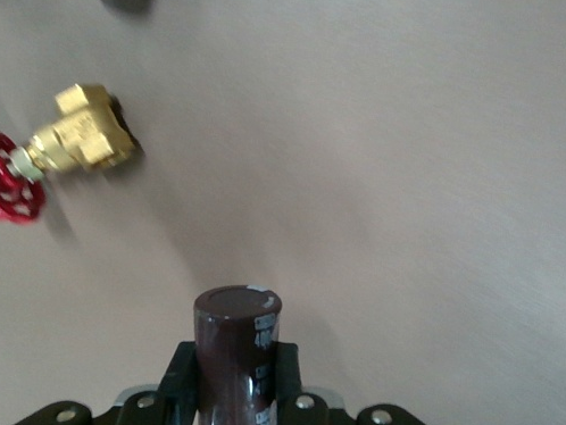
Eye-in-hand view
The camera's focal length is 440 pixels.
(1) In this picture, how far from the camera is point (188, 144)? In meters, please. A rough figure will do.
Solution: Depth: 0.21 m.
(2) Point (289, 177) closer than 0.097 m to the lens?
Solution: No
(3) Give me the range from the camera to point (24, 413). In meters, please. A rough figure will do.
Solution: Close to 0.27 m.
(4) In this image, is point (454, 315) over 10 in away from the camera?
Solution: No
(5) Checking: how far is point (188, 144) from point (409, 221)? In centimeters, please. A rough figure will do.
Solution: About 11 cm, straight-line.
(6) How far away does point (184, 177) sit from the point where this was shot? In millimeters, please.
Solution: I'd say 215 mm.
